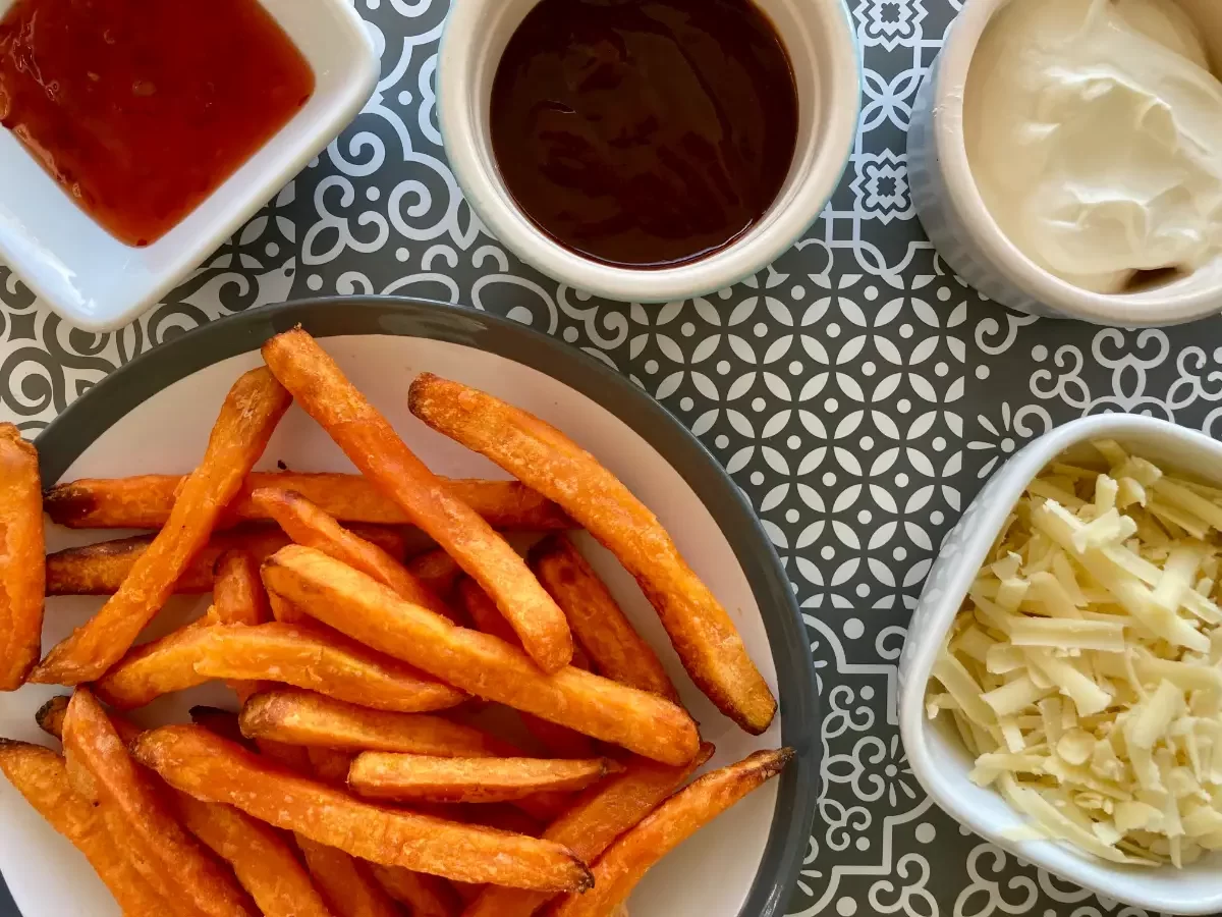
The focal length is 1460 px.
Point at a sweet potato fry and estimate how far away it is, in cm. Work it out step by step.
Position in the image: (314, 487)
Edge pixels: (47, 497), (570, 520)
Size in the image = √((570 − 47)² + (520 − 497)²) = 524 px
True size ≈ 10.8 cm
Depth = focal length × true size ÷ size in the image = 1460 × 10.8 ÷ 524 = 30.1 cm
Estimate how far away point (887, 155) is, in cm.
32.5
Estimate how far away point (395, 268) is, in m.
0.323
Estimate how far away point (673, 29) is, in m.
0.280
